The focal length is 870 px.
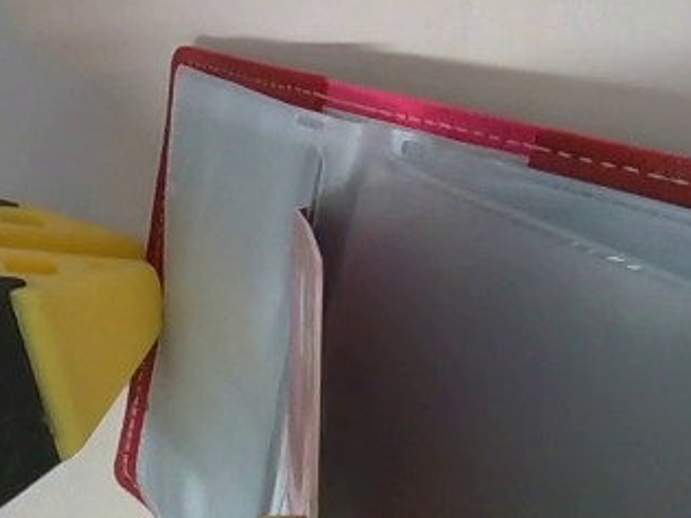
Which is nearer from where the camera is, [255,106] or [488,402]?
[488,402]

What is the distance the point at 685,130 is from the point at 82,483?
181 mm

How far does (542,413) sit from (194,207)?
0.284 ft

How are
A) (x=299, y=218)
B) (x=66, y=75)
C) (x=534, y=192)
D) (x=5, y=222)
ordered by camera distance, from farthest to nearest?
(x=66, y=75) > (x=5, y=222) > (x=299, y=218) > (x=534, y=192)

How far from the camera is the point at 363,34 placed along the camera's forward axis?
151 millimetres

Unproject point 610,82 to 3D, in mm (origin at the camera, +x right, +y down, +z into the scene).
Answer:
(36, -24, 117)

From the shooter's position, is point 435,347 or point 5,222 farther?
point 5,222

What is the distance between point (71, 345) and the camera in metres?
0.156

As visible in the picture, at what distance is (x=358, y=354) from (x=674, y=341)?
5.4 cm

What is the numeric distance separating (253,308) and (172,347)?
30mm

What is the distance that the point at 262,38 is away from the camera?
171mm

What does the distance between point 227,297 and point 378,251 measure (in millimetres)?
39

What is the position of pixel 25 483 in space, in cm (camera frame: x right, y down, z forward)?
(-5.9, 4.2, 15.6)

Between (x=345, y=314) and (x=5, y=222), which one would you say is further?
(x=5, y=222)

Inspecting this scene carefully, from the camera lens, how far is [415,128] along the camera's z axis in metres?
0.136

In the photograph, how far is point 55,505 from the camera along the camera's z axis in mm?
241

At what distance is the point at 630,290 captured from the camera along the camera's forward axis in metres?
0.112

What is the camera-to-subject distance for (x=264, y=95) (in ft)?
0.528

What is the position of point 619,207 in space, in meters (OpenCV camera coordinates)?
(0.035, -0.007, 0.112)

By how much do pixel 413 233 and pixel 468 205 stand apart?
0.012 metres

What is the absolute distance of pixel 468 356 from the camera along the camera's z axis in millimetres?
129

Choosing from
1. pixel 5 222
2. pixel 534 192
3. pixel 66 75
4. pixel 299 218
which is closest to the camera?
pixel 534 192

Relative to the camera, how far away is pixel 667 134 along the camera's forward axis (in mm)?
112
